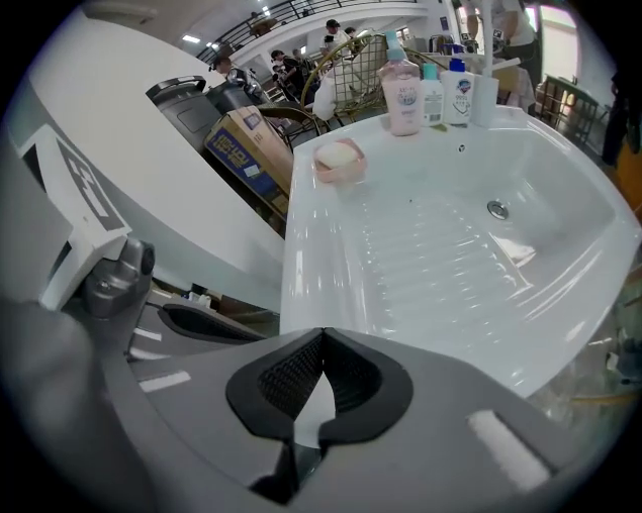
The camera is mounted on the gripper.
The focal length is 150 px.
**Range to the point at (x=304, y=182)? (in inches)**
Looks like 9.6 in.

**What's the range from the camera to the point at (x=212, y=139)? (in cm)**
Its depth is about 44.3 cm.

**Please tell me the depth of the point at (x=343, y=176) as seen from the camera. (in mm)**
I'd estimate 226 mm.

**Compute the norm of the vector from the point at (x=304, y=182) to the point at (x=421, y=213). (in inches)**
I'd say 7.6 in.

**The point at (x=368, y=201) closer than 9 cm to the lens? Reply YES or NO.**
NO.

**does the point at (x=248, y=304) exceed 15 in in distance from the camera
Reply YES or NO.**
YES.

